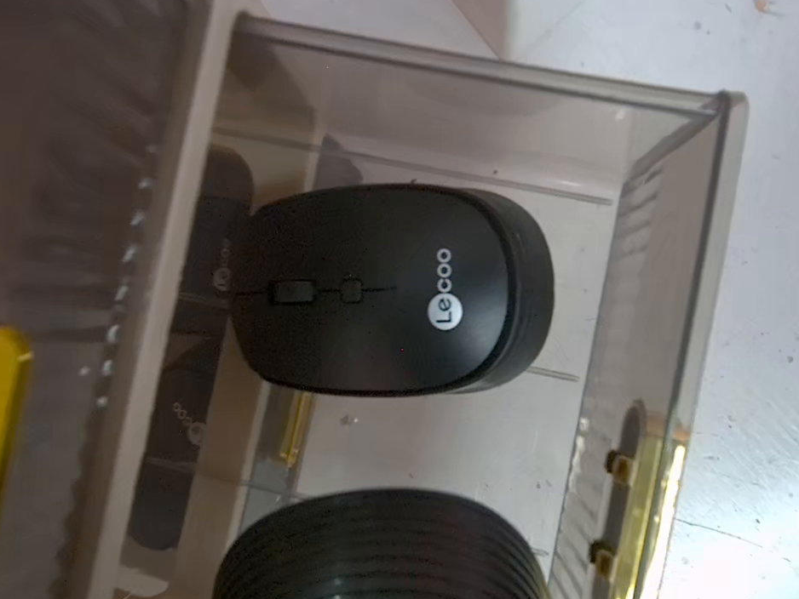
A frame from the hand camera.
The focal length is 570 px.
The longest measurement of the black mouse at pixel (390, 283) is around 0.095 m.
The depth at the black mouse at pixel (390, 283) is 0.162 m.
